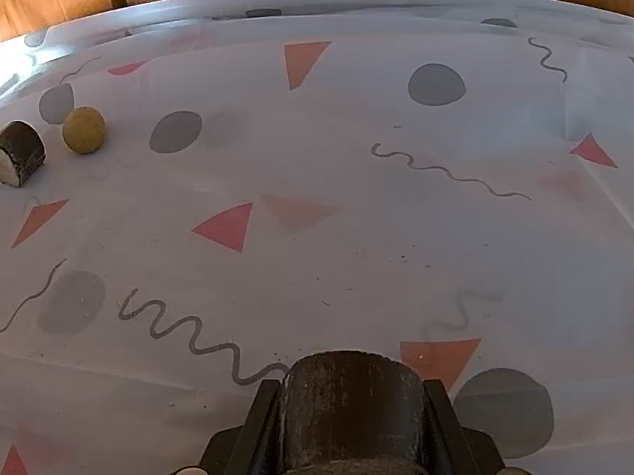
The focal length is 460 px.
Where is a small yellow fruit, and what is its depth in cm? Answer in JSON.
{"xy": [83, 128], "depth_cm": 20.8}
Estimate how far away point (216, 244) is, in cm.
16.5
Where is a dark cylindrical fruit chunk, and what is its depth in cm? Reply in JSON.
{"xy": [349, 445], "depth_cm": 8.8}
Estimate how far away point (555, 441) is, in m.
0.109
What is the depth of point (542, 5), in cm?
30.6
